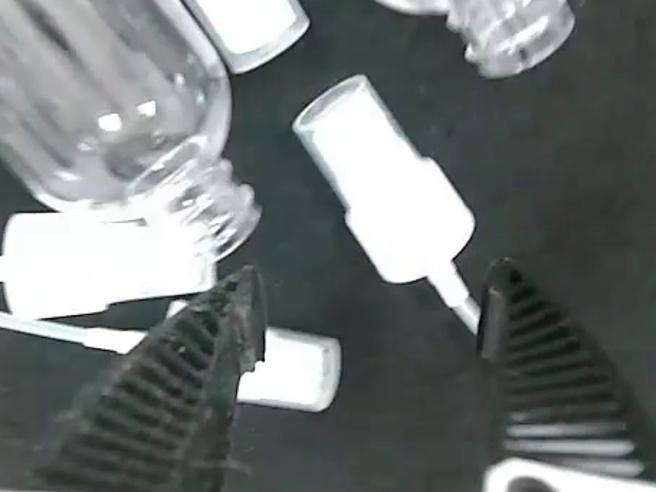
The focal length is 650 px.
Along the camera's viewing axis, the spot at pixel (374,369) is 18.1 centimetres out.
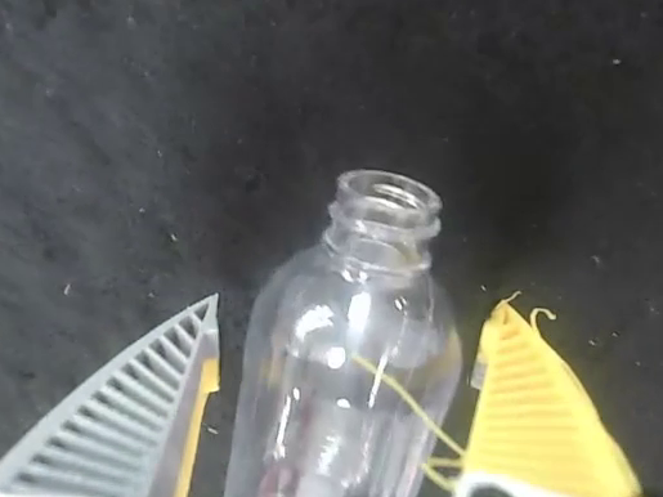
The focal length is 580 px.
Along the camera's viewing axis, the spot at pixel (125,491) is 8.0 centimetres out.
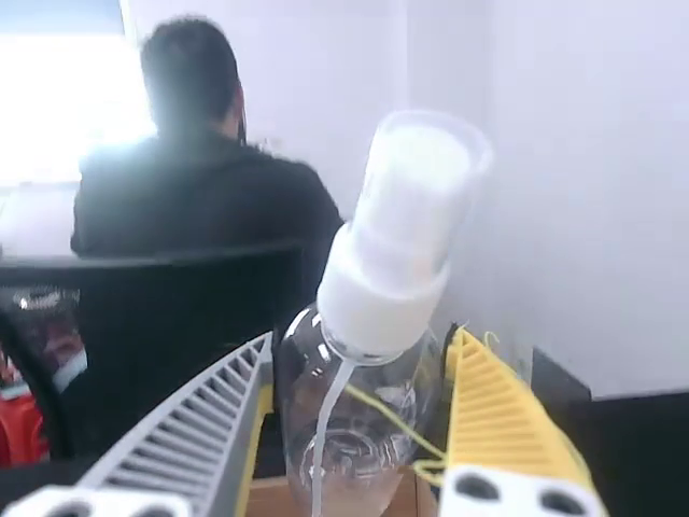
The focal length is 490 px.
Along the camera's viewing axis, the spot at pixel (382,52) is 167.9 centimetres out.
